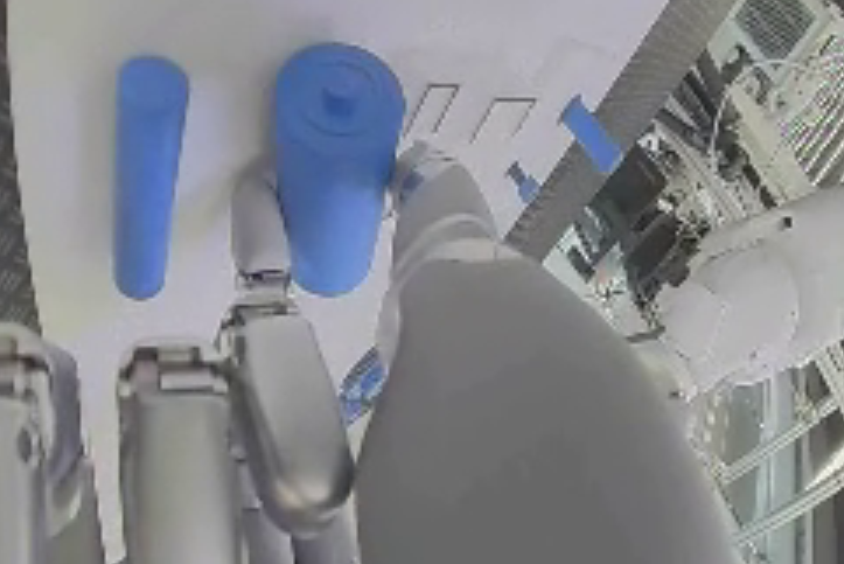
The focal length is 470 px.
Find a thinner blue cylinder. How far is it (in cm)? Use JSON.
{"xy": [148, 173], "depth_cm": 8.8}
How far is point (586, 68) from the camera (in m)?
0.261
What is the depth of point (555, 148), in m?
0.327
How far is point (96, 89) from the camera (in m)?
0.084
